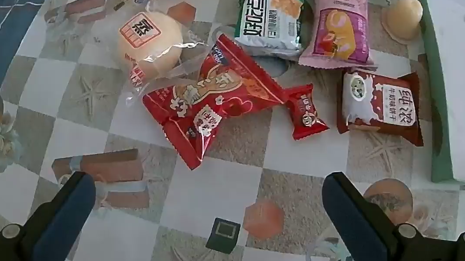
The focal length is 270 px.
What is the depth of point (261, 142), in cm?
20.8
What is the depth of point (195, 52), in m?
0.246
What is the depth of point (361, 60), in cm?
19.3
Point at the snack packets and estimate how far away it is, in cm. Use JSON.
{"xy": [251, 42], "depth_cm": 21.5}
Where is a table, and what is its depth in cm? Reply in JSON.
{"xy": [165, 233], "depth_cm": 19.0}
